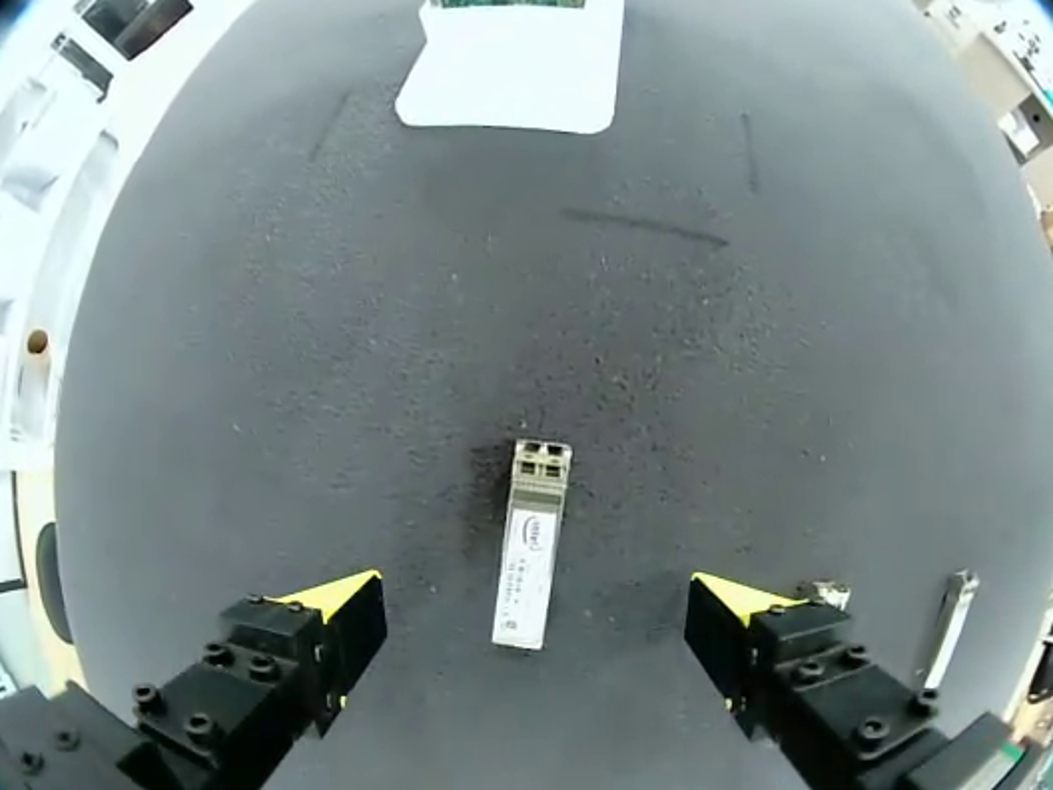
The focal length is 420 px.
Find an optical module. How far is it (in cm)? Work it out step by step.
Location: (533, 547)
Edge pixels: (503, 541), (557, 547)
Size in the image = sqrt((557 - 503)^2 + (547 - 541)^2) = 54 px
Real size: about 1.4 cm
Depth = focal length * real size / size in the image = 420 * 1.4 / 54 = 10.9 cm
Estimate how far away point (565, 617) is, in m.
0.11
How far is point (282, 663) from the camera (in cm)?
5.7
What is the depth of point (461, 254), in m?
0.12
